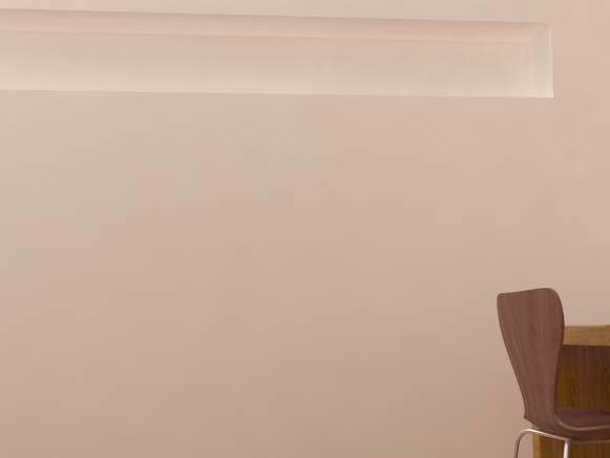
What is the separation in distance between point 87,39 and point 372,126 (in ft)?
3.34

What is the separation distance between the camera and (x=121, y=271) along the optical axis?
9.60 feet

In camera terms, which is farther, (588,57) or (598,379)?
(588,57)

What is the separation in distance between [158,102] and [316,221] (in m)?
0.63

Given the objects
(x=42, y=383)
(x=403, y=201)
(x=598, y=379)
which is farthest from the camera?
(x=403, y=201)

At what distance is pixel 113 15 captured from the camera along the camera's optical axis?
3051 millimetres

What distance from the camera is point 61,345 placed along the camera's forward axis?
113 inches

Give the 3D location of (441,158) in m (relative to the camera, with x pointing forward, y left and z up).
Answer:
(3.10, -0.45, 0.23)

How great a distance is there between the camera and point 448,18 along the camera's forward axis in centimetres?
316

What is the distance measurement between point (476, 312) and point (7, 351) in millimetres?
1492

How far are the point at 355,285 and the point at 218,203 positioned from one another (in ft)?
1.68

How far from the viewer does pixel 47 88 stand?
3.18 meters

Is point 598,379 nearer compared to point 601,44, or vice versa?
point 598,379

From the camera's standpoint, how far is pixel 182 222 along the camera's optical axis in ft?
9.73

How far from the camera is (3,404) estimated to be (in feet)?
9.30

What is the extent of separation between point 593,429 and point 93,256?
1.64 m

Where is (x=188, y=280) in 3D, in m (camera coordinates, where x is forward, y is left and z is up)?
(2.95, 0.37, -0.17)

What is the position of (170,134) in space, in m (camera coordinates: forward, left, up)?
(2.99, 0.43, 0.30)

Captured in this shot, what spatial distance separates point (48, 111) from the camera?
9.69 feet

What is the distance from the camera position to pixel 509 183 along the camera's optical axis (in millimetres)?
3119

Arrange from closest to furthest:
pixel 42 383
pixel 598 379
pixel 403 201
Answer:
pixel 598 379 → pixel 42 383 → pixel 403 201

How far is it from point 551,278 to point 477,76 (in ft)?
2.61

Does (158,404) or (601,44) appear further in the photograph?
(601,44)
